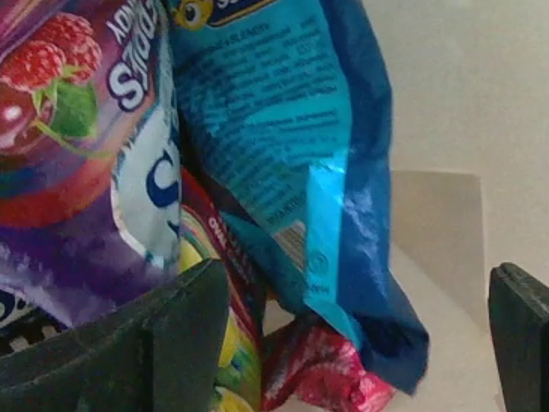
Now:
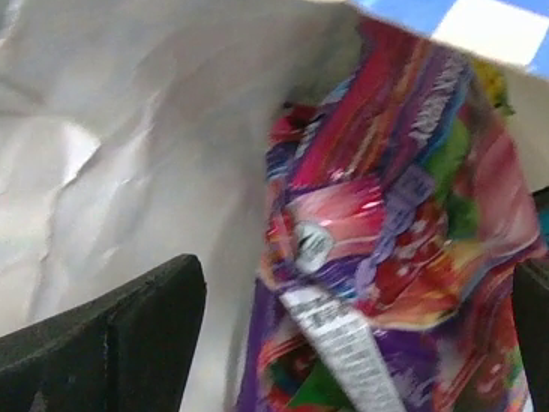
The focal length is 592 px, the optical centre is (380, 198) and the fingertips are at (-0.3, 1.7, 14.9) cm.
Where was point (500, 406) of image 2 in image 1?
[51, 164]
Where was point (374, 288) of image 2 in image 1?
out of view
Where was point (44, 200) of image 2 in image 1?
out of view
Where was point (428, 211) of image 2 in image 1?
out of view
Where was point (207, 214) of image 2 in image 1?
out of view
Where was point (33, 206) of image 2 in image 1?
out of view
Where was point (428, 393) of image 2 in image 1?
out of view
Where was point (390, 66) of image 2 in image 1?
out of view
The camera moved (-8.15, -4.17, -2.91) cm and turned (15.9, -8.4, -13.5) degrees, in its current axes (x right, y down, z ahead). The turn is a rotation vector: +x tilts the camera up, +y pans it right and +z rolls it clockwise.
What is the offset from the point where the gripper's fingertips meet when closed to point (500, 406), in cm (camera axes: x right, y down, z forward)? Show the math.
Same point in image 1: (51, 164)
Lens distortion: small
Without the rotation = (51, 164) rotated by (-15.9, 8.4, 13.5) degrees = (152, 263)
Shift in x = 152 - 500 = -348 px
Pixels from centre = 152 - 380 = -228 px
Depth = (focal length × move right - pixels from centre × move ahead) / shift = (592 × (-8.15) - (-228) × (-2.91)) / (-348) = (-4824.8 - 663.48) / (-348) = -5488.28 / (-348) = 15.8 cm
Right of the camera = (x - centre x) × depth / focal length = (500 - 380) × 15.8 / 592 = 3.2 cm
Down from the camera = (y - centre y) × depth / focal length = (406 - 198) × 15.8 / 592 = 5.6 cm
From the fingertips = (right, down, depth) - fingertips = (3.2, 5.6, 15.8) - (-0.3, 1.7, 14.9) = (3.5, 3.9, 0.9) cm
Would closing now pinch that exact spot? no
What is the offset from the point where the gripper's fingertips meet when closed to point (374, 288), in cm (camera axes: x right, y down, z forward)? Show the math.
Same point in image 1: out of view, so can't triangulate
Depth ≈ 13.6 cm
Right of the camera = (x - centre x) × depth / focal length = (374 - 380) × 13.6 / 592 = -0.1 cm
Down from the camera = (y - centre y) × depth / focal length = (288 - 198) × 13.6 / 592 = 2.1 cm
From the fingertips = (right, down, depth) - fingertips = (-0.1, 2.1, 13.6) - (-0.3, 1.7, 14.9) = (0.2, 0.4, -1.3) cm
Would closing now pinch that exact spot? yes
